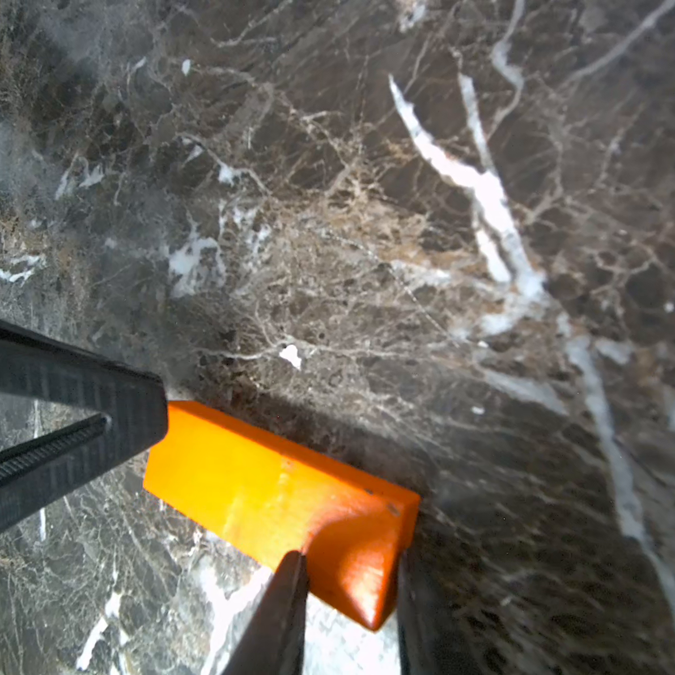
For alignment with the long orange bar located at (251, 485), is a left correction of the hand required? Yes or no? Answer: Yes.
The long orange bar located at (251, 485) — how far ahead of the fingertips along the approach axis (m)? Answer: 0.017 m more.
